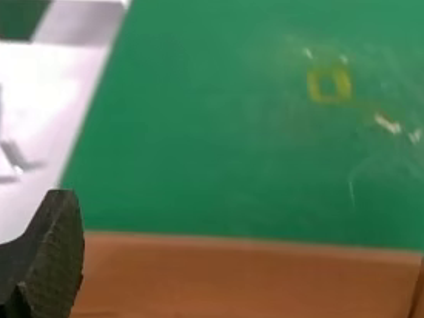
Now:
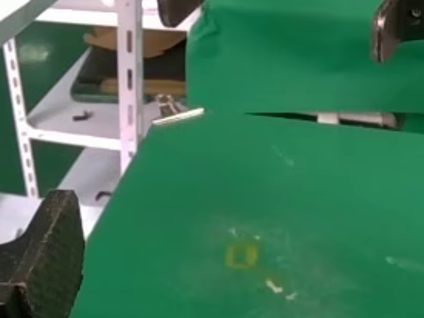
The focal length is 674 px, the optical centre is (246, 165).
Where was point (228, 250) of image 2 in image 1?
[309, 79]
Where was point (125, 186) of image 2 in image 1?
[140, 3]
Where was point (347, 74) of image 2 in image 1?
out of view
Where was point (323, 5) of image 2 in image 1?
out of view
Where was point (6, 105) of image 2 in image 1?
out of view
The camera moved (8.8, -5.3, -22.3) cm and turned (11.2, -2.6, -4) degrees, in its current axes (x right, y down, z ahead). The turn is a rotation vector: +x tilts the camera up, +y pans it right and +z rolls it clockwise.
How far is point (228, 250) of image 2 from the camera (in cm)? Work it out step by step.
Same point in image 1: (309, 79)
Lens distortion: small
Without the rotation = (309, 79) rotated by (-11.2, 2.6, 4) degrees = (341, 217)
Disparity in x = 341 - 228 = 113 px
Pixels from centre = 341 - 246 = 95 px
Depth = (focal length * move right - pixels from centre * move ahead) / disparity = (674 * 8.8 - 95 * (-22.3)) / 113 = (5931.2 - (-2118.5)) / 113 = 8049.7 / 113 = 71.2 cm
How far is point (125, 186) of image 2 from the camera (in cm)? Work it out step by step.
Same point in image 1: (140, 3)
Lens distortion: small
Without the rotation = (140, 3) rotated by (-11.2, 2.6, 4) degrees = (180, 133)
Disparity in x = 180 - 125 = 55 px
Pixels from centre = 180 - 246 = -66 px
Depth = (focal length * move right - pixels from centre * move ahead) / disparity = (674 * 8.8 - (-66) * (-22.3)) / 55 = (5931.2 - 1471.8) / 55 = 4459.4 / 55 = 81.1 cm
